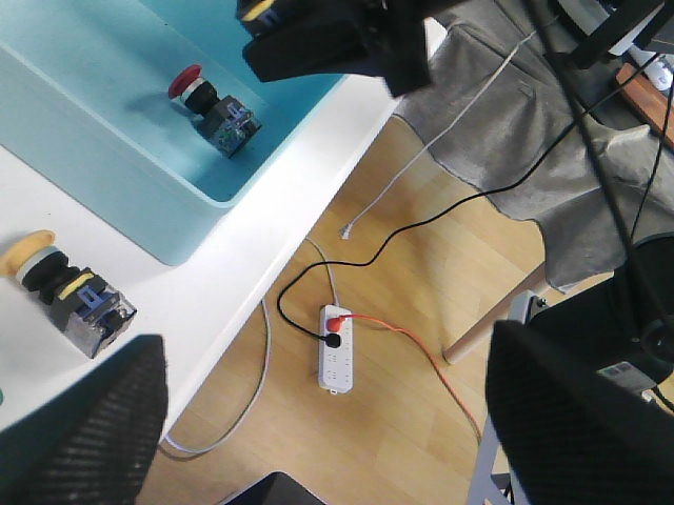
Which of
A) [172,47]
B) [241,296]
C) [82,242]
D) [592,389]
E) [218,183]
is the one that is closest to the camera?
[592,389]

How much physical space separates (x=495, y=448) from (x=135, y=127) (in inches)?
17.09

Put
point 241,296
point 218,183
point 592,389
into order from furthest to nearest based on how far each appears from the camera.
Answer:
point 218,183 > point 241,296 > point 592,389

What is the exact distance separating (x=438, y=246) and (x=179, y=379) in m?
1.650

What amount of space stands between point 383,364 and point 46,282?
4.179ft

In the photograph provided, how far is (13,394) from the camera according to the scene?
28.9cm

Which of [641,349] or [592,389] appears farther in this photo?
[641,349]

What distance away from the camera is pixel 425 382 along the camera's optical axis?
154.4 cm

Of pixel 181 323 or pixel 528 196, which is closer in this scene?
pixel 181 323

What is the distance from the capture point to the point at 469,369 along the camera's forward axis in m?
1.662

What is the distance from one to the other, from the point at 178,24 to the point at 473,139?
696 millimetres

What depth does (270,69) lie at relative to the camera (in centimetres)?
28.5

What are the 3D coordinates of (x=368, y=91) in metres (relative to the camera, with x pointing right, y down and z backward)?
(0.037, -0.166, -0.621)

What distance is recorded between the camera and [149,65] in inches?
17.90

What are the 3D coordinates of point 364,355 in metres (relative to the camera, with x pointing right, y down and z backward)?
(0.078, 0.360, -1.477)

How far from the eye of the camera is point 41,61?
40.3 cm

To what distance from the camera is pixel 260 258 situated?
1.359 feet

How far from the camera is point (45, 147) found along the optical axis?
1.112 feet

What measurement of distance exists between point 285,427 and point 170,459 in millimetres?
279

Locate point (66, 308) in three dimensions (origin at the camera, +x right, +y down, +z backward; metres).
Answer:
(-0.157, 0.046, -0.302)

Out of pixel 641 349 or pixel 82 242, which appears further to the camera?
pixel 641 349

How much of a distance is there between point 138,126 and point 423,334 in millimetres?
1375

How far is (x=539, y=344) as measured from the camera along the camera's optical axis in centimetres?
9.2
